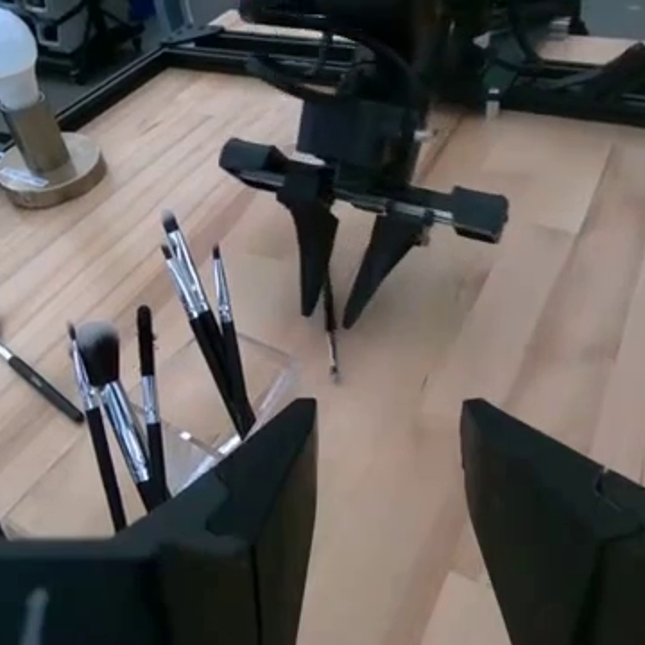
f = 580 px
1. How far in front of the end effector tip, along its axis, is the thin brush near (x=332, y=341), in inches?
The thin brush near (x=332, y=341): 10.0 in.
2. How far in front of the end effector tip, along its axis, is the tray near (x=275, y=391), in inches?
The tray near (x=275, y=391): 8.9 in.
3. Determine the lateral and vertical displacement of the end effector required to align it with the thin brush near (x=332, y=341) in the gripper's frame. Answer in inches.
It's 0.6 in left and 3.2 in down.
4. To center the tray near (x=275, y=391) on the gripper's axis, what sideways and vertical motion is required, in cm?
Move 5.0 cm left and 10.3 cm down.
